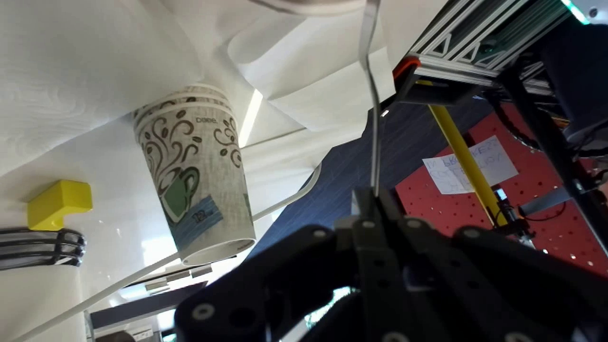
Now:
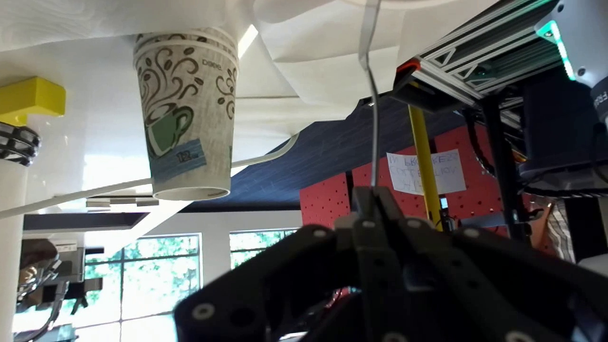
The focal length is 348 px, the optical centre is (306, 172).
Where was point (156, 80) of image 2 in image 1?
[157, 150]
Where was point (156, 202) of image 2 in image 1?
[210, 269]
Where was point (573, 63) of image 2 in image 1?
[581, 7]
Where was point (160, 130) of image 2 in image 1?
[172, 197]
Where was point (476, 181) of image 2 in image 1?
[526, 161]
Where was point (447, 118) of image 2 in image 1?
[477, 108]
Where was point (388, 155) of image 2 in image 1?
[425, 161]
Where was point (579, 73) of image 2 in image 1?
[591, 14]
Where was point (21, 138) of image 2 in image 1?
[66, 241]
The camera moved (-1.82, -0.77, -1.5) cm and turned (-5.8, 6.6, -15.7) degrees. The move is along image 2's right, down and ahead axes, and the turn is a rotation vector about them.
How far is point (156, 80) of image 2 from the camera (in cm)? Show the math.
Match in image 1: (157, 150)
Lens distortion: small
Corrected for the turn = (157, 150) rotated by (5.8, -6.6, 15.7) degrees = (122, 64)
Disparity in x = 122 - 156 = -34 px
Pixels from centre = 122 - 306 = -184 px
Depth = (focal length * move right - pixels from centre * move ahead) / disparity = (348 * (-1.82) - (-184) * (-1.5)) / (-34) = (-633.36 - 276) / (-34) = -909.36 / (-34) = 26.7 cm
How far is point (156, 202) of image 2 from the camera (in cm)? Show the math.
Match in image 1: (210, 269)
Lens distortion: small
Corrected for the turn = (210, 269) rotated by (5.8, -6.6, 15.7) degrees = (149, 200)
Disparity in x = 149 - 156 = -7 px, too small to triangulate
Depth by eye ≈ 96.0 cm
